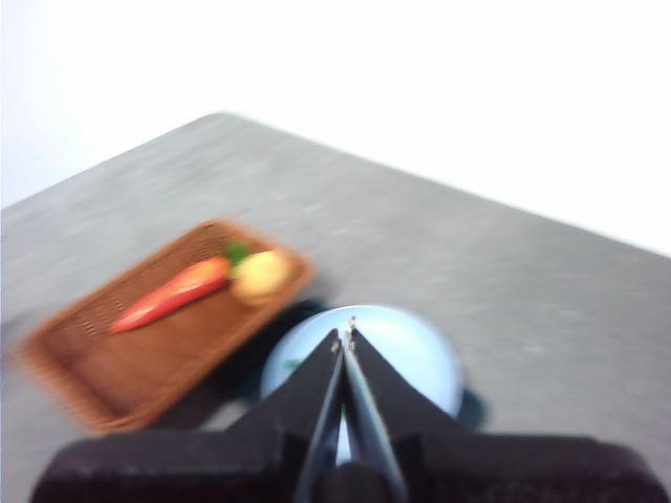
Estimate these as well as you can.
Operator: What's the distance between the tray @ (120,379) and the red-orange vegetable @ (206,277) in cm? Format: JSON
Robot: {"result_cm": 15.0}
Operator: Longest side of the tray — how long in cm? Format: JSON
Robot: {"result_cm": 28.0}
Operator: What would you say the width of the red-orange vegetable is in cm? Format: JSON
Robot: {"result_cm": 3.3}
